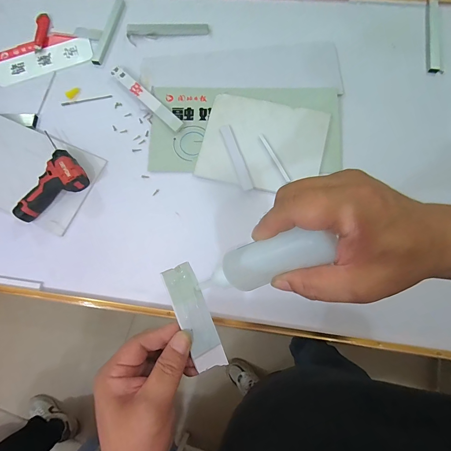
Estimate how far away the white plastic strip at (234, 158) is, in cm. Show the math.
Endpoints: (224, 126), (249, 190)
True span ≈ 17.7 cm
Span in the image = √((249 − 224)² + (190 − 126)²) = 69 px
Focal length ≈ 280 px
Distance from the camera = focal length × true span ÷ span in the image = 280 × 17.7 ÷ 69 = 71.8 cm
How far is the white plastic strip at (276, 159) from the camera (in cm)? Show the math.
Endpoints: (260, 134), (289, 182)
True span ≈ 14.1 cm
Span in the image = √((289 − 260)² + (182 − 134)²) = 56 px
Distance from the camera = focal length × true span ÷ span in the image = 280 × 14.1 ÷ 56 = 70.5 cm
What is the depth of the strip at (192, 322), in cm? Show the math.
Endpoints: (175, 266), (213, 367)
True span ≈ 10.5 cm
Span in the image = √((213 − 175)² + (367 − 266)²) = 108 px
Distance from the camera = focal length × true span ÷ span in the image = 280 × 10.5 ÷ 108 = 27.2 cm
